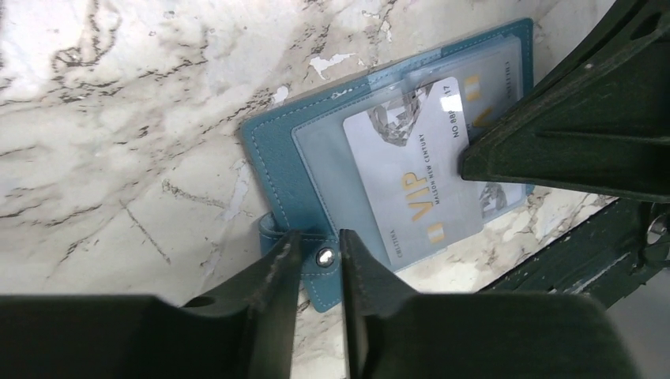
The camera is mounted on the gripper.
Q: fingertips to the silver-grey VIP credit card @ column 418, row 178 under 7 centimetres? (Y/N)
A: Y
